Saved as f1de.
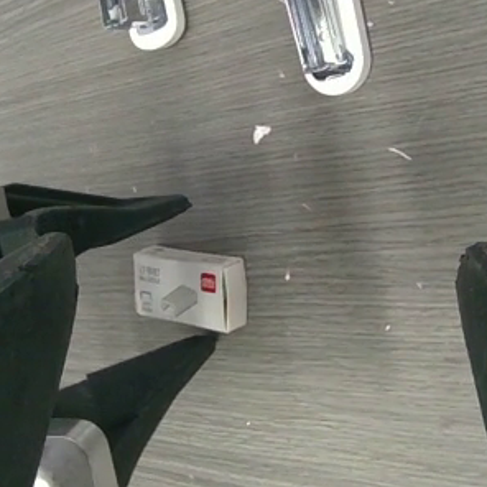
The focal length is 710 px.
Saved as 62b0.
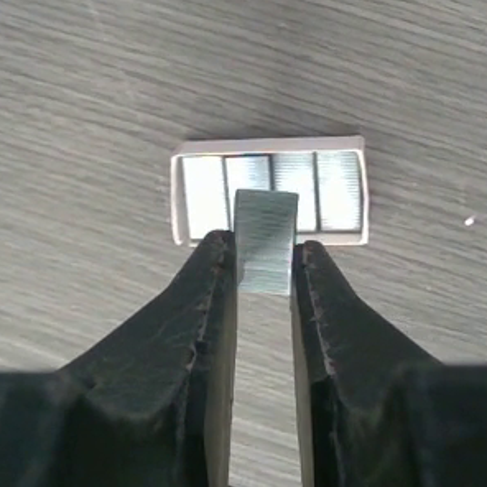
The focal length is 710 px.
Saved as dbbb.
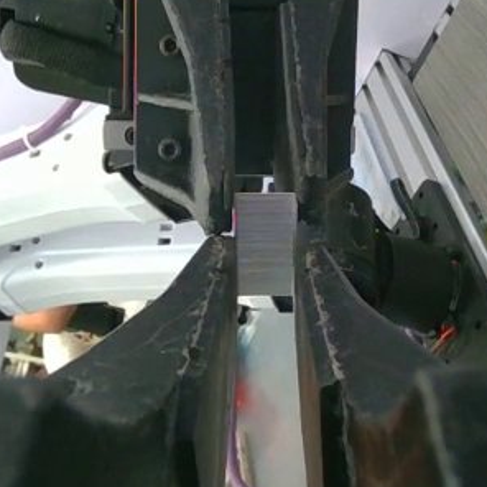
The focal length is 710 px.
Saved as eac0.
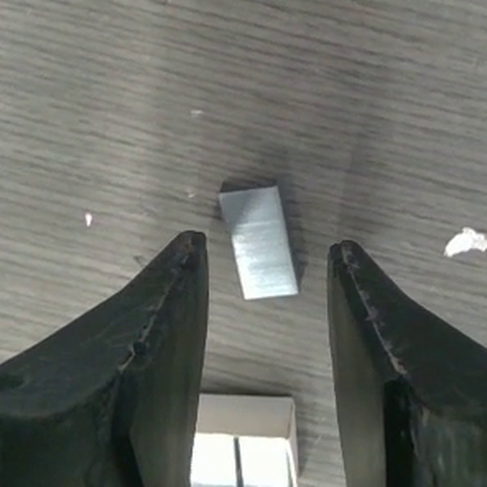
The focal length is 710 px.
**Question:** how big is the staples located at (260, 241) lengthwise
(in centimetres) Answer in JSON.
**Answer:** {"answer_cm": 2.7}

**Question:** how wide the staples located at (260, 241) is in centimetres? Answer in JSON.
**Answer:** {"answer_cm": 1.3}

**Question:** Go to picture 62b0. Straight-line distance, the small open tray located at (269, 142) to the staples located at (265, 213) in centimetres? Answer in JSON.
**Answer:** {"answer_cm": 6.9}

